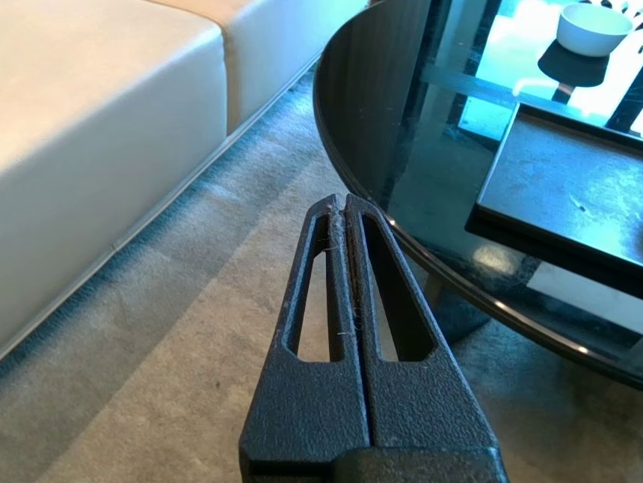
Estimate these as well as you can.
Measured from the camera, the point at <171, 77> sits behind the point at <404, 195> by 24.8 centimetres.
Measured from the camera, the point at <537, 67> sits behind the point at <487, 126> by 12.8 centimetres.
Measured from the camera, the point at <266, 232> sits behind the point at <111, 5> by 22.7 centimetres.
